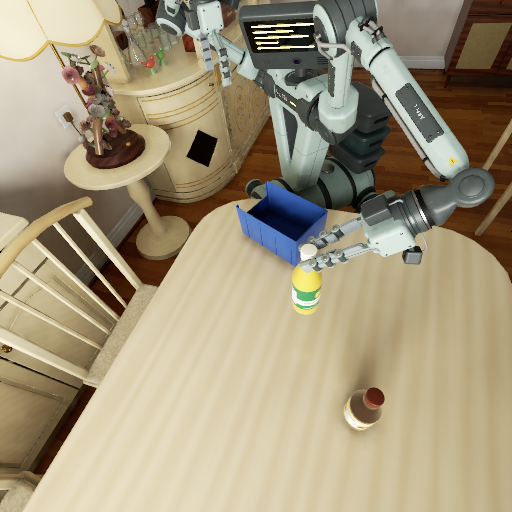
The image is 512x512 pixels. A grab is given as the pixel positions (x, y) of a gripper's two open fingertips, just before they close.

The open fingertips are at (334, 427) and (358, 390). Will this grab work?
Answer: No

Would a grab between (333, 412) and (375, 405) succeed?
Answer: No

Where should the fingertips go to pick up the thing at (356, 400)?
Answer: [[352, 384], [387, 422]]

